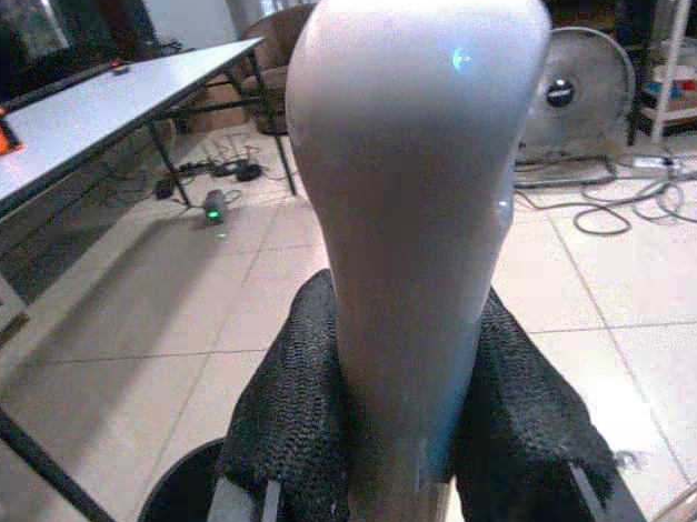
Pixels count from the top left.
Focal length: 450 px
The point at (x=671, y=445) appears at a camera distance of 31.9in.
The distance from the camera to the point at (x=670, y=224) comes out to 51.1in.
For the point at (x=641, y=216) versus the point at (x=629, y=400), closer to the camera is the point at (x=629, y=400).
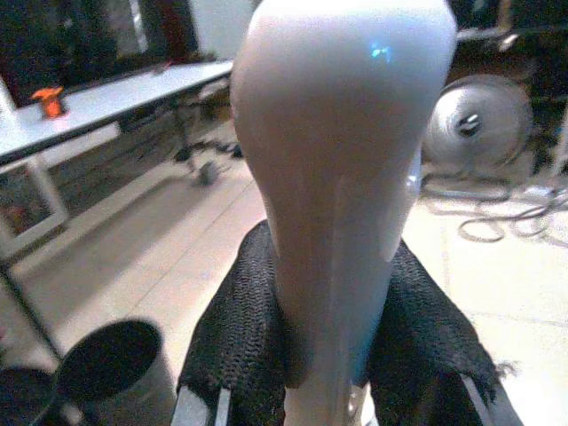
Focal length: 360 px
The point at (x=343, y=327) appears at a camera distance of 2.4in.
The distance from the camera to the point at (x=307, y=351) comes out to 2.6in.
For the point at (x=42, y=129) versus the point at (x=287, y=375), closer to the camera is the point at (x=287, y=375).
